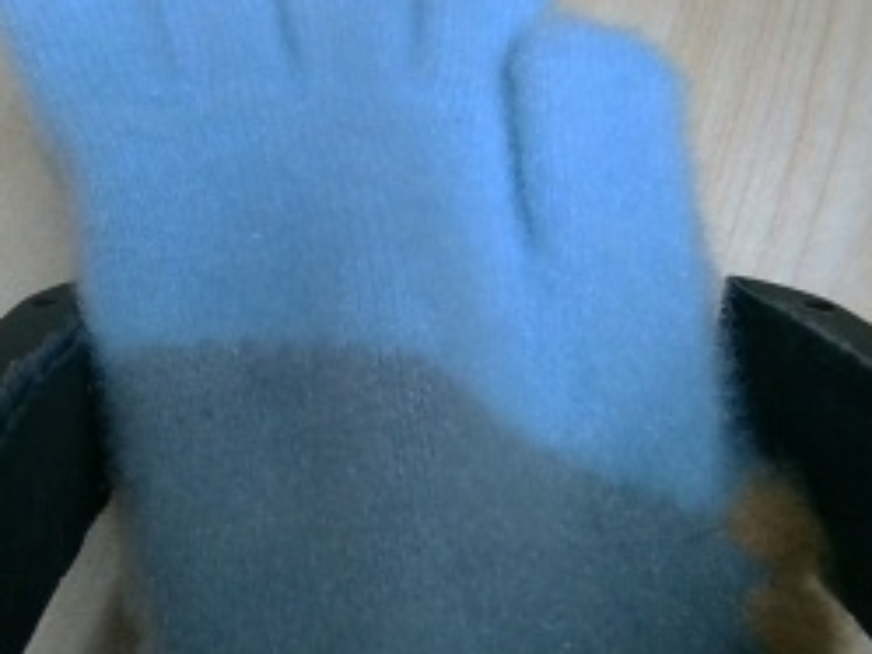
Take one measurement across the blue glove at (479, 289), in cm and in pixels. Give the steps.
Real size ≈ 6.9 cm
Edges: (100, 347), (706, 255)
Size in pixels = √((706 - 100)² + (347 - 255)²) = 613 px
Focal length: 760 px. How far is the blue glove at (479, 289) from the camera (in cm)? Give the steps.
Depth = focal length × real size / size in pixels = 760 × 6.9 / 613 = 8.6 cm
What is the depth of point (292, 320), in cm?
8.0
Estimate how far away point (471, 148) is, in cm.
8.7
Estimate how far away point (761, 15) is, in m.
0.124
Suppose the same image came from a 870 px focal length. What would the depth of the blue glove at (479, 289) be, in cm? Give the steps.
Depth = focal length × real size / size in pixels = 870 × 6.9 / 613 = 9.8 cm
